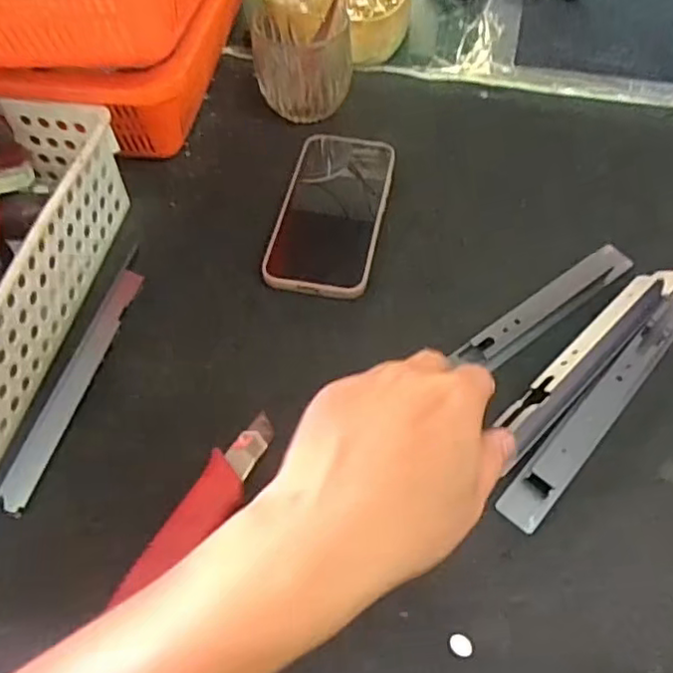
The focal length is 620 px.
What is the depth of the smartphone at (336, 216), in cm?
49.3
